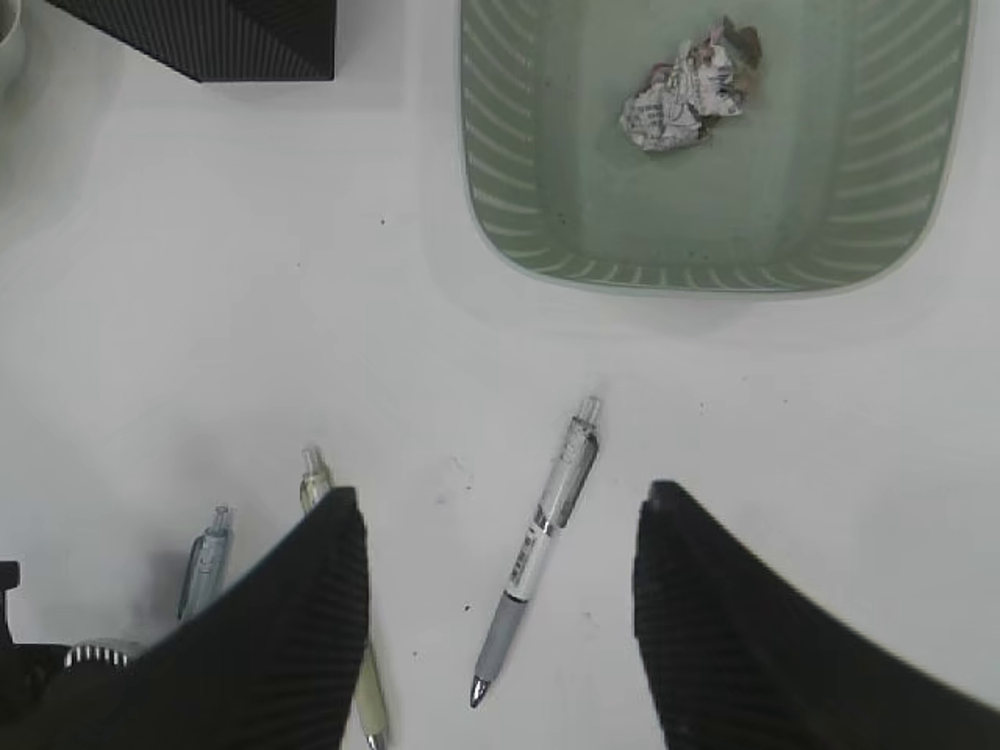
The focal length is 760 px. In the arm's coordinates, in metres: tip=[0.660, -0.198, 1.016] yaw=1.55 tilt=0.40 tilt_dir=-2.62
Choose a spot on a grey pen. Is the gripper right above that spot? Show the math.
Grey pen: pixel (578, 453)
Where the gripper would land: (592, 358)
Error right in the image ≈ -0.005 m
Error up in the image ≈ -0.041 m
Image right, in the arm's axes = (cos(yaw), sin(yaw)) = (cos(1.55), sin(1.55)) = (0.021, 1.000)
Image up, in the arm's axes = (-sin(yaw), cos(yaw)) = (-1.000, 0.021)
Move = error right × image right + error up × image up = -0.005 × (0.021, 1.000) + (-0.041) × (-1.000, 0.021) = (0.041, -0.006) m
Goal = tip + move = (0.660, -0.198) + (0.041, -0.006) = (0.701, -0.204) m
Distance to move = √(0.041² + (-0.006)²) = 0.041 m
Lined up (within 0.02 m)? 0.041 ≥ 0.02, so no
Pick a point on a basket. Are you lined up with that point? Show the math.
Basket: pixel (810, 191)
Where the gripper would land: (592, 358)
Error right in the image ≈ 0.088 m
Error up in the image ≈ 0.071 m
Image right, in the arm's axes = (cos(yaw), sin(yaw)) = (cos(1.55), sin(1.55)) = (0.021, 1.000)
Image up, in the arm's axes = (-sin(yaw), cos(yaw)) = (-1.000, 0.021)
Move = error right × image right + error up × image up = 0.088 × (0.021, 1.000) + 0.071 × (-1.000, 0.021) = (-0.069, 0.089) m
Goal = tip + move = (0.660, -0.198) + (-0.069, 0.089) = (0.591, -0.109) m
Distance to move = √((-0.069)² + 0.089²) = 0.113 m
Lined up (within 0.02 m)? 0.113 ≥ 0.02, so no
